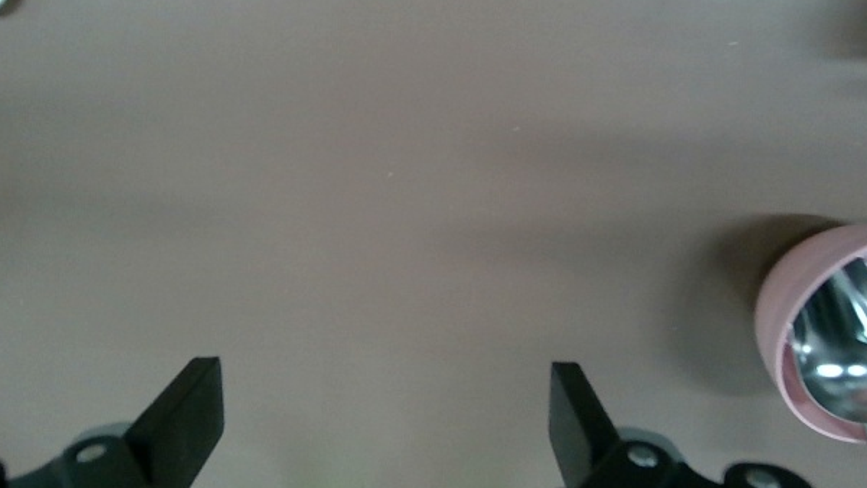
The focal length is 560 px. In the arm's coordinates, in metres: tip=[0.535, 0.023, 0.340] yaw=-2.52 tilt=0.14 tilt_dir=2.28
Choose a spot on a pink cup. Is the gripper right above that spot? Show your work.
Pink cup: at (823, 254)
Spot straight below the gripper: (406, 142)
Error right in the picture ≈ 0.340 m
Error up in the picture ≈ -0.084 m
Picture right, in the arm's axes = (cos(yaw), sin(yaw)) = (cos(-2.52), sin(-2.52)) = (-0.813, -0.582)
Picture up, in the arm's axes = (-sin(yaw), cos(yaw)) = (0.582, -0.813)
Move = error right · picture right + error up · picture up = 0.340 · (-0.813, -0.582) + (-0.084) · (0.582, -0.813) = (-0.325, -0.130) m
Goal = tip + move = (0.535, 0.023) + (-0.325, -0.130) = (0.210, -0.107) m
Distance to move = √((-0.325)² + (-0.130)²) = 0.350 m
Lined up (within 0.02 m)? 0.350 ≥ 0.02, so no
